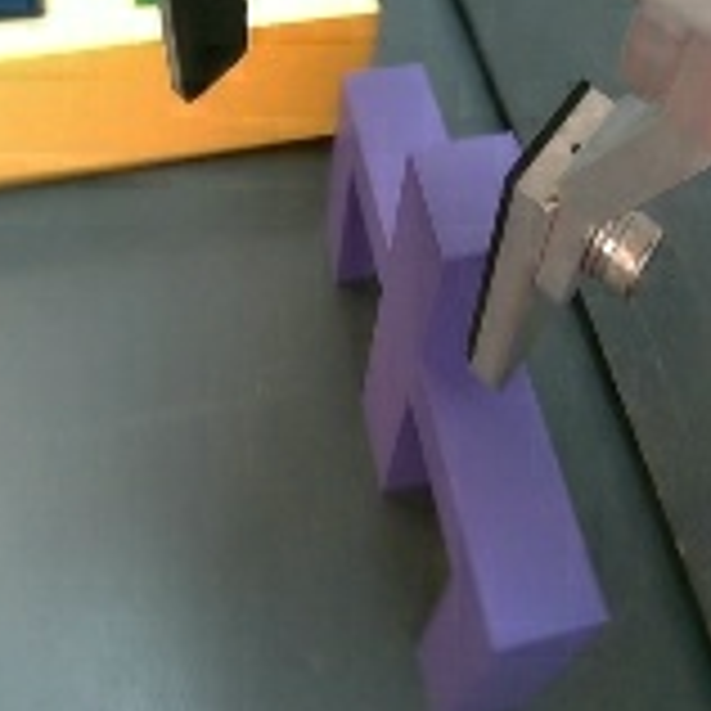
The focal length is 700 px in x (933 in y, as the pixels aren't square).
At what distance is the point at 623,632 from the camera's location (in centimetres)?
24.7

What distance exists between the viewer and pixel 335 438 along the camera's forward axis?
0.865 feet

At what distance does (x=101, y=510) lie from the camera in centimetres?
23.9

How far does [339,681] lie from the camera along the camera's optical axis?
0.744ft

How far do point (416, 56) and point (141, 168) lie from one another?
0.485ft

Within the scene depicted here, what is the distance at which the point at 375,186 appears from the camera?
228mm

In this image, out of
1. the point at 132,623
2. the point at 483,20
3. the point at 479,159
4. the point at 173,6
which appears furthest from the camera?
the point at 483,20

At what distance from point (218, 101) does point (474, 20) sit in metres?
0.147

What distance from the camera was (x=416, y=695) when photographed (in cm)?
22.8

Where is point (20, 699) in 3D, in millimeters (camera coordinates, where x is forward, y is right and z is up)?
(210, -103, -80)

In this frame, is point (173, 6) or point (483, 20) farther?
point (483, 20)

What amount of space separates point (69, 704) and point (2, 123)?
171 millimetres

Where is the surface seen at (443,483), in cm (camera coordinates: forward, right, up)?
(19.2, 2.3, -2.6)

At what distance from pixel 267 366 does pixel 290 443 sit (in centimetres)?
2.6

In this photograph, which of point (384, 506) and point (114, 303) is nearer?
point (384, 506)

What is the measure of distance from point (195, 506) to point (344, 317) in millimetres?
85

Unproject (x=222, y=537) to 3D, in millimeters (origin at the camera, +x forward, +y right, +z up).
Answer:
(241, -46, -47)

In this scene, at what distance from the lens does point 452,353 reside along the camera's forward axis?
0.201 meters

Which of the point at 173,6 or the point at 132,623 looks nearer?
the point at 173,6

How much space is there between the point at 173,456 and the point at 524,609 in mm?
133

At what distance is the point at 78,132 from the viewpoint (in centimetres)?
28.4

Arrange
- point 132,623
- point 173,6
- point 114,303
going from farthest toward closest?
point 114,303
point 132,623
point 173,6

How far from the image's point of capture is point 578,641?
18.3 centimetres
